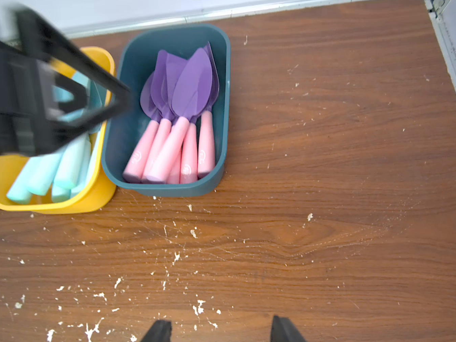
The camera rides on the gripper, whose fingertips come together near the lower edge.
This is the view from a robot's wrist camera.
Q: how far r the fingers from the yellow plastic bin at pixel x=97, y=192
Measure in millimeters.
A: 277mm
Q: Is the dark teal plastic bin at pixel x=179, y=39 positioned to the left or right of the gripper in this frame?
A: Left
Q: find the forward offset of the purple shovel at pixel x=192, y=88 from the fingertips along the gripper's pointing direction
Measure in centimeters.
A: 33.6cm
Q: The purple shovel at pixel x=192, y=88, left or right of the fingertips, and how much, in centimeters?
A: Left 3.6cm
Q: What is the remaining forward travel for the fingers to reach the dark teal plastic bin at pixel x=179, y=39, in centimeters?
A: 37.0cm
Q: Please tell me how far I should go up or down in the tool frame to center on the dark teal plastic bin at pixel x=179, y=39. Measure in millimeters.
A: Up 143mm
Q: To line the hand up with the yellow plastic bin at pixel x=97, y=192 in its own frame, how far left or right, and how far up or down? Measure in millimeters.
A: Left 161mm and down 40mm
